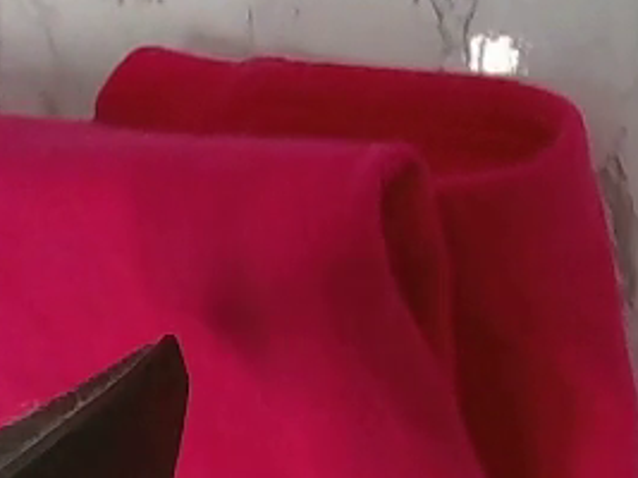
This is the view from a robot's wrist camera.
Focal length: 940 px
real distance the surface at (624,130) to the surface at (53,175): 10 centimeters
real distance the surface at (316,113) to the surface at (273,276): 4 centimeters
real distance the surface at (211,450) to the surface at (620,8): 11 centimeters
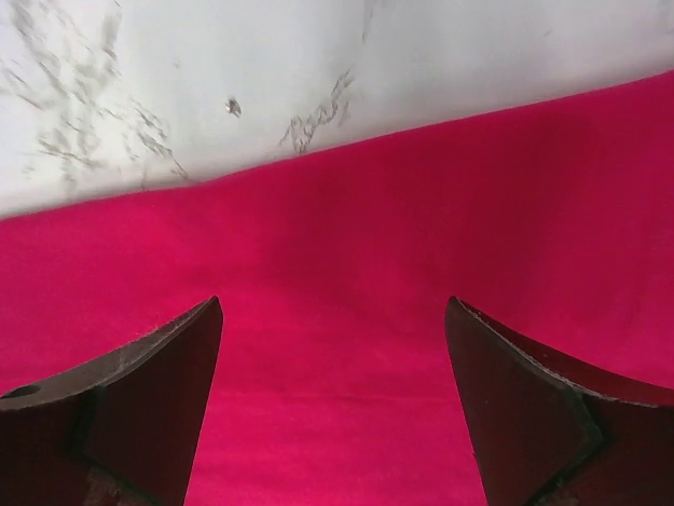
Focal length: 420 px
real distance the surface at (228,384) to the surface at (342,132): 13 centimeters
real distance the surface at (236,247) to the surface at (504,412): 12 centimeters
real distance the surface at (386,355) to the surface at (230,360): 7 centimeters
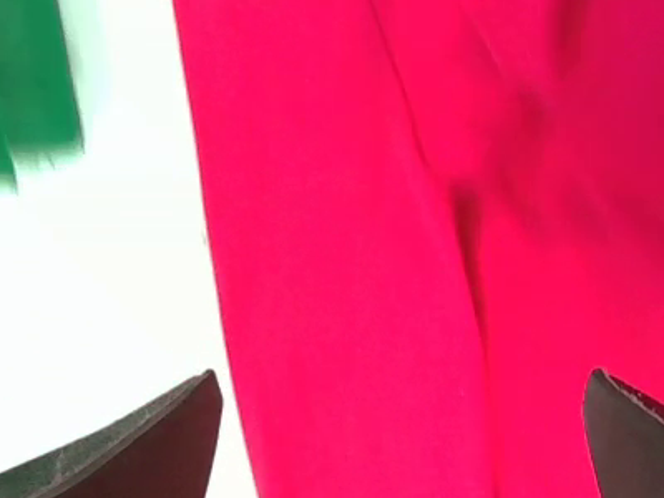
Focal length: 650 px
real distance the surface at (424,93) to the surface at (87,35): 19 centimeters
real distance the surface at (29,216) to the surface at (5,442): 17 centimeters
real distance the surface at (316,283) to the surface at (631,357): 13 centimeters
